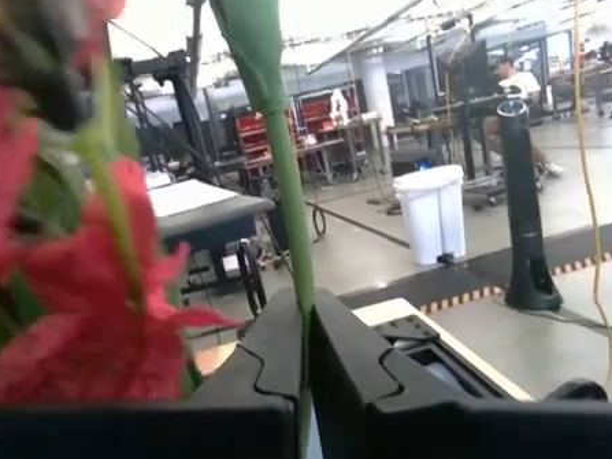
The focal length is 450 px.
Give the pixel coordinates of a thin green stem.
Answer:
(284,165)

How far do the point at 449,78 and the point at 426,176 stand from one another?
4.304 feet

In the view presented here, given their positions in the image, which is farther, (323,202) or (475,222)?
(323,202)

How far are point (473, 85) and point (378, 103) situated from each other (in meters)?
1.142

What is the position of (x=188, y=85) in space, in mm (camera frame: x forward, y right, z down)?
(1270, -347, -421)

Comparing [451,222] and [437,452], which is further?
[451,222]

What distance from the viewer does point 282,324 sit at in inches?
3.27

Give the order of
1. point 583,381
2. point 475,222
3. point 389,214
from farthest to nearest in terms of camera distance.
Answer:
point 389,214
point 475,222
point 583,381

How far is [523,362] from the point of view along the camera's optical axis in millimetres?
1957

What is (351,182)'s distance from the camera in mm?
4969

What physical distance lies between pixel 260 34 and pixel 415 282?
2917 millimetres

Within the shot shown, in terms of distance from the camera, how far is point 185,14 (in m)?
3.241

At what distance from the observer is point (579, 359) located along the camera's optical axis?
75.20 inches

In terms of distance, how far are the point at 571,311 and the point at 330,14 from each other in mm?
3546

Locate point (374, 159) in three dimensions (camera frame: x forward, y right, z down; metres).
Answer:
(4.889, 0.723, -0.753)

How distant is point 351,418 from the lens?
0.067 metres

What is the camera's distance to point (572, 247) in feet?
9.449

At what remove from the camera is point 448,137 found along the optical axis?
431.1 cm
